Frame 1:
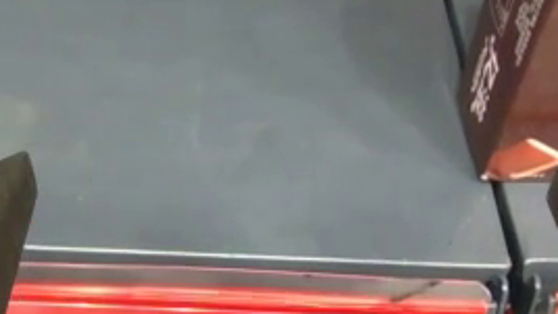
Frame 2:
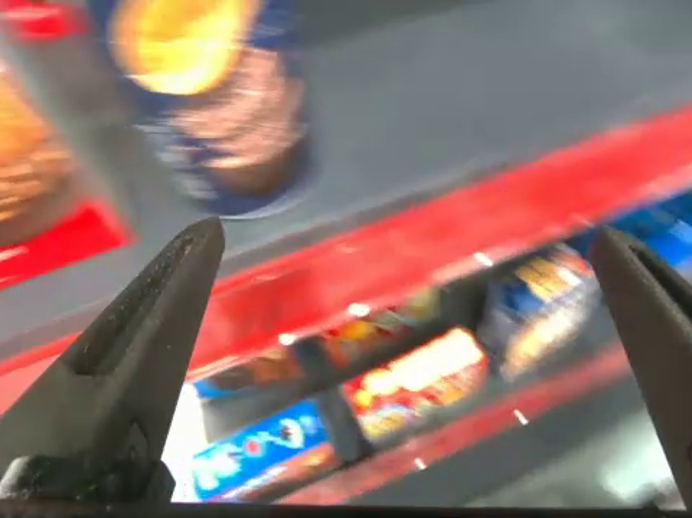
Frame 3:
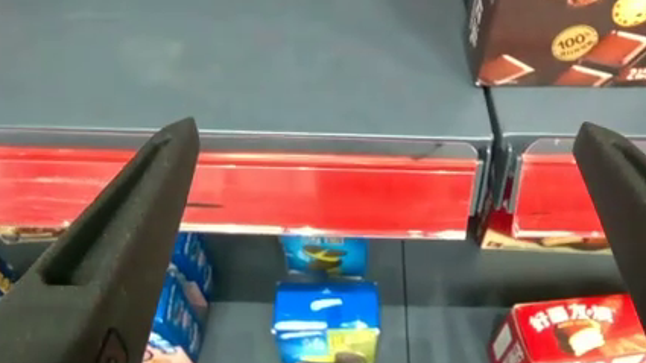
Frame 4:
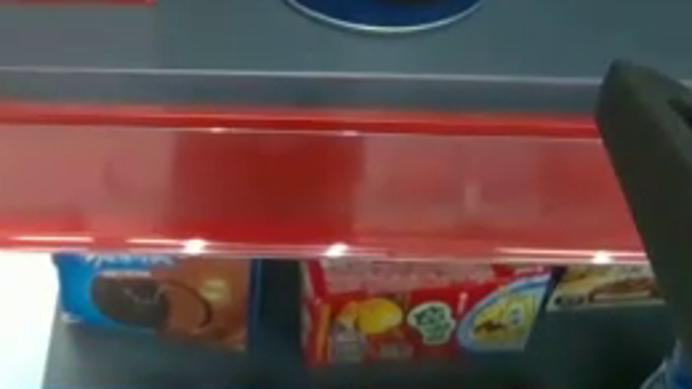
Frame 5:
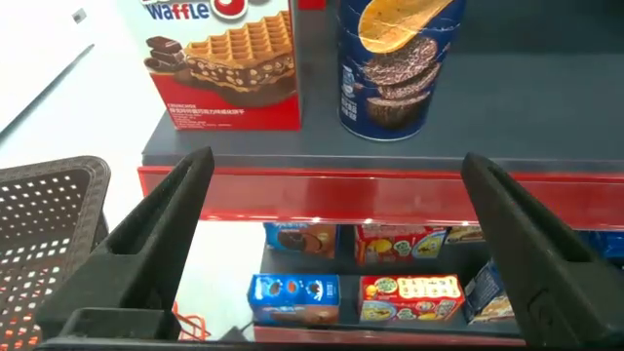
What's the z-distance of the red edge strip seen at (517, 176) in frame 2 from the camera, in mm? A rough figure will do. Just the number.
217

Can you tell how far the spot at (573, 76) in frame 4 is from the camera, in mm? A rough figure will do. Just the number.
226

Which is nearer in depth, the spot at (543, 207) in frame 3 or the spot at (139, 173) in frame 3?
spot at (139, 173) in frame 3

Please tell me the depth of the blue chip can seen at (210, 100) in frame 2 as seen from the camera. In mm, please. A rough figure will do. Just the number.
169

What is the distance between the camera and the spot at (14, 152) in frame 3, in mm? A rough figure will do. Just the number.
228

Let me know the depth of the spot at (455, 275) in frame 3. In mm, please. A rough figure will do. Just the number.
617

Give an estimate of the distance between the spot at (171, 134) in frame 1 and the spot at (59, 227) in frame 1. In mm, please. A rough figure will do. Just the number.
51

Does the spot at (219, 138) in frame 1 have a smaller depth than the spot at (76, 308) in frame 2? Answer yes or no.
No.

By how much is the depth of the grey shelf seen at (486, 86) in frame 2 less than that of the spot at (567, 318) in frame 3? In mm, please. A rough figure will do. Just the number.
215

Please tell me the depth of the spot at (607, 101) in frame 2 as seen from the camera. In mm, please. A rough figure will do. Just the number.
235

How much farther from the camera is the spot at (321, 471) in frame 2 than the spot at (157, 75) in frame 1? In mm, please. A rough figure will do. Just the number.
248

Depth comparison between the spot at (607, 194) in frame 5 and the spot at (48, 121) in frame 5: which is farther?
spot at (48, 121) in frame 5

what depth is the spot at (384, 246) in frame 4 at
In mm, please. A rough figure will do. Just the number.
235

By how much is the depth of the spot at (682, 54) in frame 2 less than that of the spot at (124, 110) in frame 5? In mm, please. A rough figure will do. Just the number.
1070

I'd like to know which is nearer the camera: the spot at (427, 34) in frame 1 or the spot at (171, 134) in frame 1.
spot at (171, 134) in frame 1

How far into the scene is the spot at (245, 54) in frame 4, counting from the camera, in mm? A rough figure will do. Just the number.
217

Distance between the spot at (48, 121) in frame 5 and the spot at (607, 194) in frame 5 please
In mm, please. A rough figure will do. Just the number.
1698

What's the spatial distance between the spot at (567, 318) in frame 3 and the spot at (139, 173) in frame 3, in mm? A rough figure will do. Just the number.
470

